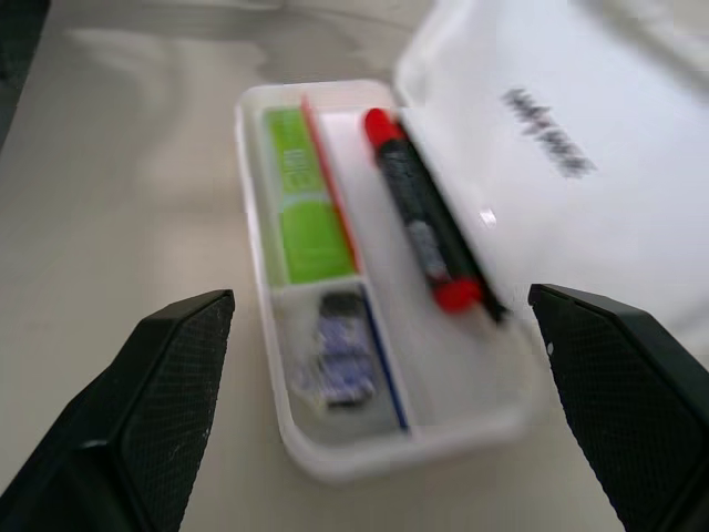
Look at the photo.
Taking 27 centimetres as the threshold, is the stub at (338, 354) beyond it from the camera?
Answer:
no
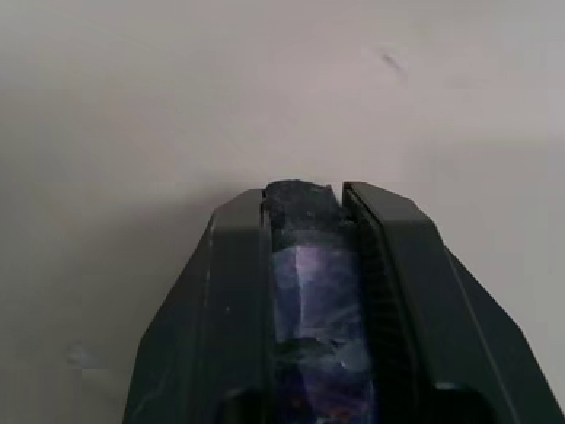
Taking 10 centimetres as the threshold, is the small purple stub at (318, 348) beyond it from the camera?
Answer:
no
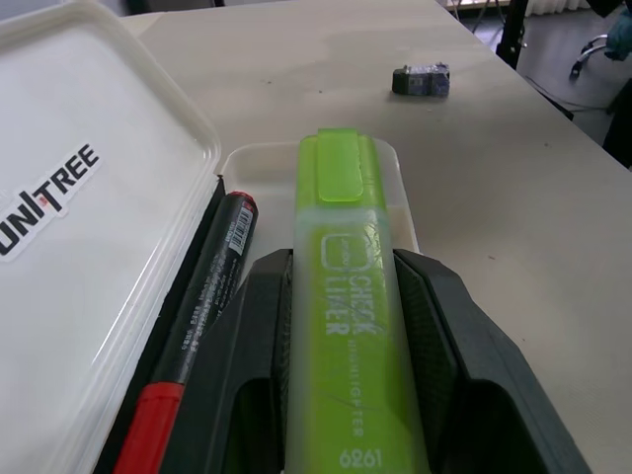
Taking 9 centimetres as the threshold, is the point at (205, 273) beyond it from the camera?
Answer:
yes
